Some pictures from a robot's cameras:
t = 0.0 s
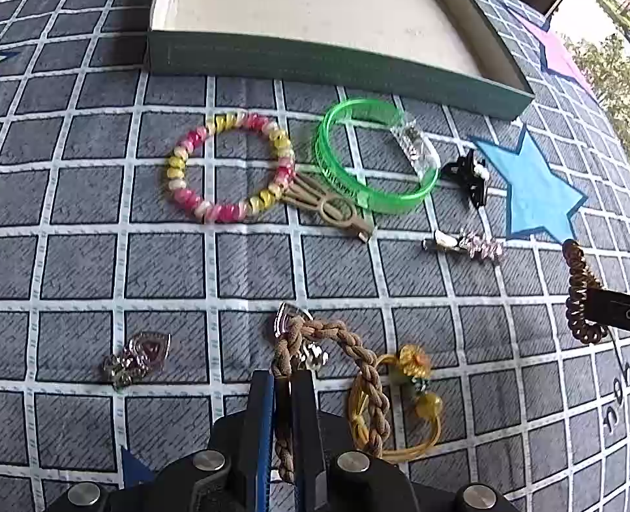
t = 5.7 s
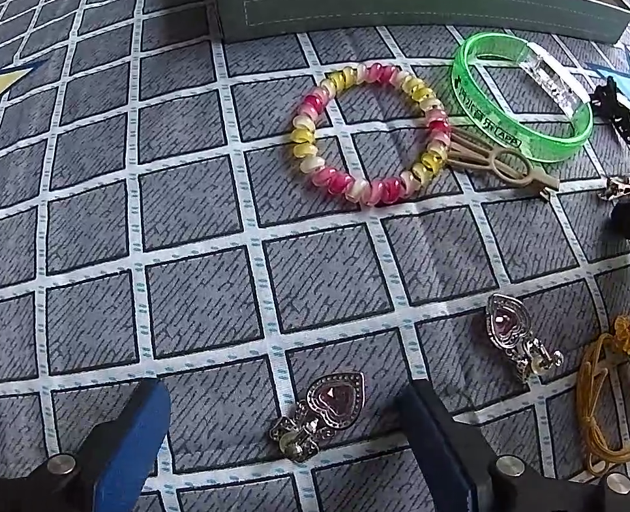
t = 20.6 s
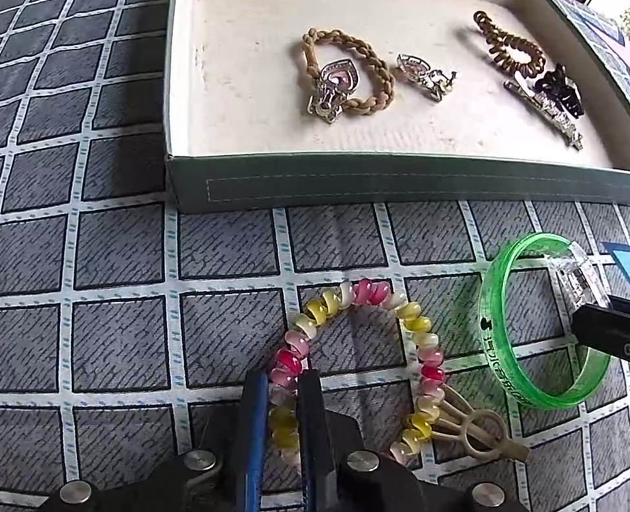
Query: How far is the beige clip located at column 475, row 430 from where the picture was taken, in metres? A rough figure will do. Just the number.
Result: 0.14
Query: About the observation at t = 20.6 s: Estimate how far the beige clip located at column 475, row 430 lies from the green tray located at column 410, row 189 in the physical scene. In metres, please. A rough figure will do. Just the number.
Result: 0.10
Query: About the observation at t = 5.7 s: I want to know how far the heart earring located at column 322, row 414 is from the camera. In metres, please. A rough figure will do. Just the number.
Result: 0.12
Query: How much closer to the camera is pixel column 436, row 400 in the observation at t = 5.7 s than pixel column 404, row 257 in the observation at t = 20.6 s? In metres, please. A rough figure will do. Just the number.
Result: 0.06
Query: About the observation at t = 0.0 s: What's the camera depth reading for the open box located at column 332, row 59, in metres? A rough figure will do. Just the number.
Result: 0.23
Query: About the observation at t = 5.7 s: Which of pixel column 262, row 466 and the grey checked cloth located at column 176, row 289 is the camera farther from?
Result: grey checked cloth located at column 176, row 289
